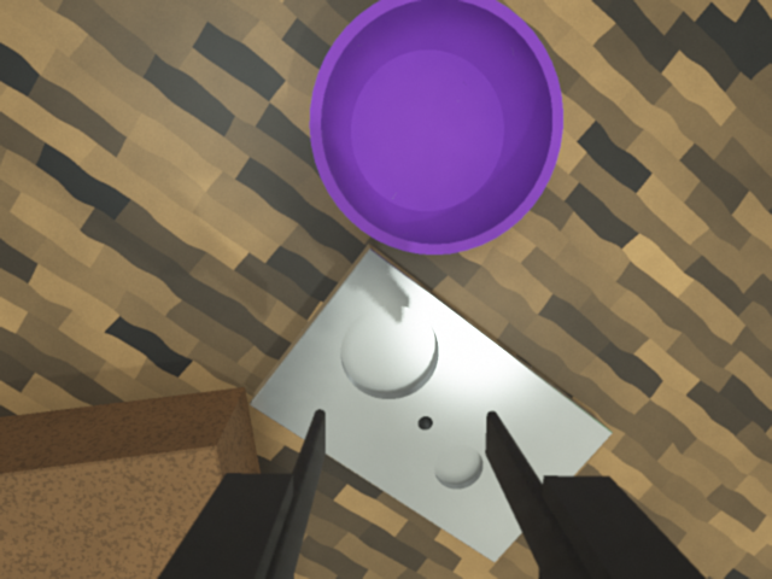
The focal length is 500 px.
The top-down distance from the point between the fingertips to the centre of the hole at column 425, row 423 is 0.035 m.
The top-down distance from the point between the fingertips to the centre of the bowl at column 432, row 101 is 0.094 m.
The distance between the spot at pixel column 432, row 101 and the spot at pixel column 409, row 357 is 0.107 m.
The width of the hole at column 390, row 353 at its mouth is 0.042 m.
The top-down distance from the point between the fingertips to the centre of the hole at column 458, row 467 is 0.062 m.
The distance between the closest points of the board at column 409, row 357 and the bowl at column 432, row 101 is 0.009 m.
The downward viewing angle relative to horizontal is 76°.
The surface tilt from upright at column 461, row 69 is 90°.
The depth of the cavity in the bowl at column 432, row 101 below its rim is 0.024 m.
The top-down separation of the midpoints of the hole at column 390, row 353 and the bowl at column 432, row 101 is 0.092 m.
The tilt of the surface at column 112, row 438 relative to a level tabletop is 90°.
